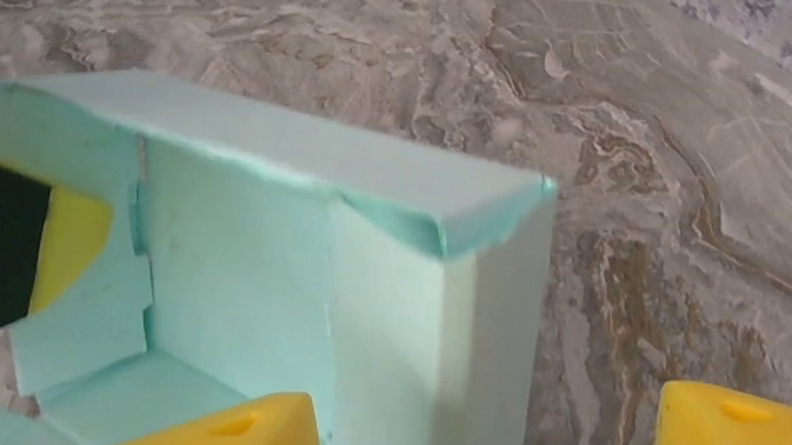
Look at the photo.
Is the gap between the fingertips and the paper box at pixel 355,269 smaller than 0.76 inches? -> nope
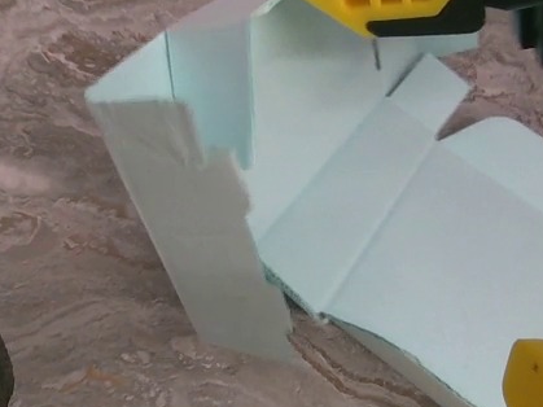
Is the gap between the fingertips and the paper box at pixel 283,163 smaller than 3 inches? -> nope
